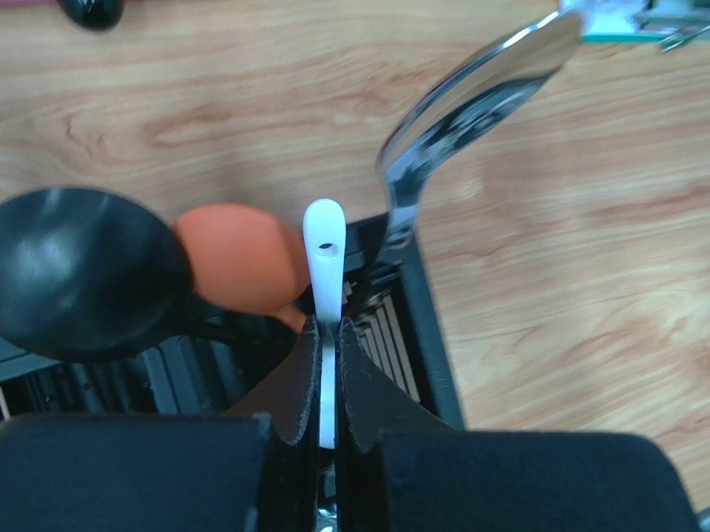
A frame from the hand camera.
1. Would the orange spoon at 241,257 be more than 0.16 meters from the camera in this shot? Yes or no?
No.
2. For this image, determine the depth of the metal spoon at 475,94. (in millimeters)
111 millimeters.
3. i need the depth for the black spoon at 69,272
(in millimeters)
110 millimeters.
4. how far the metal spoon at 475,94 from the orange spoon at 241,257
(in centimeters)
7.1 centimeters.
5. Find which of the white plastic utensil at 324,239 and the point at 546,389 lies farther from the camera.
The point at 546,389.
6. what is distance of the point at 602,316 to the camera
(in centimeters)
36.9 centimeters.
